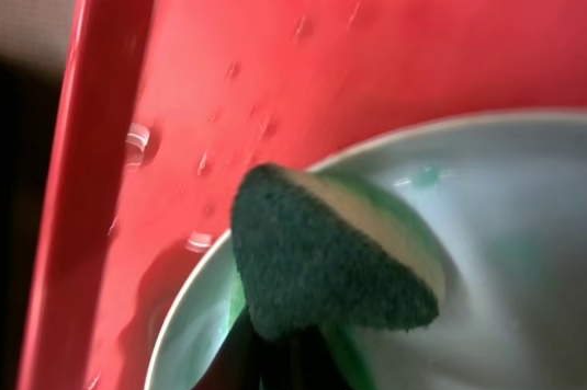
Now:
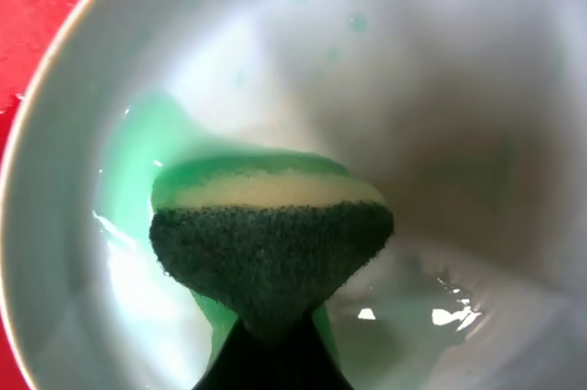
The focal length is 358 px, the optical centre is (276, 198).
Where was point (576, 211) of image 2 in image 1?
out of view
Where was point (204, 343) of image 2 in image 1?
out of view
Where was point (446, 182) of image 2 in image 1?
out of view
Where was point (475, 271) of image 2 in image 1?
out of view
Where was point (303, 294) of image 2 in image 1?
moved
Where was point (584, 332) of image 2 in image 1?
out of view
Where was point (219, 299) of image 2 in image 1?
moved
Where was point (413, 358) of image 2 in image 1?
out of view
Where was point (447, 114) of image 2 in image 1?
out of view
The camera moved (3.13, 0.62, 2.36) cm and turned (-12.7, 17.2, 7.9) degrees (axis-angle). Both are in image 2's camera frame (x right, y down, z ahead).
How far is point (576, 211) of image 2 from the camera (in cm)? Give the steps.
In image 1: out of view, so can't triangulate
Depth by eye ~ 10.6 cm
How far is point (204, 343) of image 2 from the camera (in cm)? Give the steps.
In image 1: out of view, so can't triangulate
Depth by eye ~ 10.3 cm
